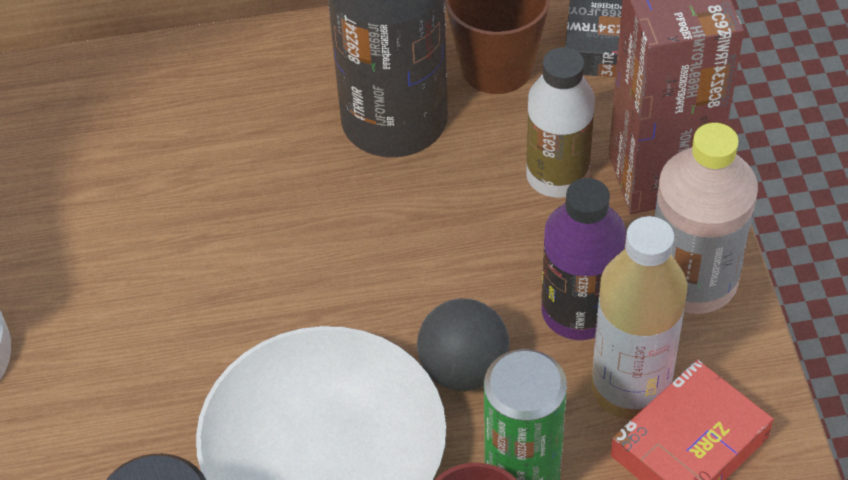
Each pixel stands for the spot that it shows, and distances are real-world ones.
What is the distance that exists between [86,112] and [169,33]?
10.6cm

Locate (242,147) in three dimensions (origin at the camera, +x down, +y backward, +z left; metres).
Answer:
(-0.075, -1.392, 0.147)

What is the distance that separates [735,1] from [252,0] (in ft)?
2.809

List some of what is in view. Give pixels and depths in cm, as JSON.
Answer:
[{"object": "box", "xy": [668, 86], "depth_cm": 122.2}]

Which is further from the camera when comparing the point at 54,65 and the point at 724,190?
the point at 54,65

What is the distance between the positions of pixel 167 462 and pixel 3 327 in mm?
231

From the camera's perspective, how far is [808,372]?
1.965 m

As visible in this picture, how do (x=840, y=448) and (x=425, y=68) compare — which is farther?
(x=840, y=448)

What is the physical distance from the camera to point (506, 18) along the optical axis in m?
1.429

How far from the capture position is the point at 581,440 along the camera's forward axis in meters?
1.224

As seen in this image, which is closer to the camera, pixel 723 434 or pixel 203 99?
pixel 723 434

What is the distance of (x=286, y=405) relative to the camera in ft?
4.068

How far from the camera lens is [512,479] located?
111.7 centimetres

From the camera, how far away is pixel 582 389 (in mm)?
1248

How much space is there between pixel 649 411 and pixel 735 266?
13.1 cm

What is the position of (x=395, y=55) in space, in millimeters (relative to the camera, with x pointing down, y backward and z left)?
(-138, -1283, 21)

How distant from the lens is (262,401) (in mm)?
1235

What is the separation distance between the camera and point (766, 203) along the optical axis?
2108mm
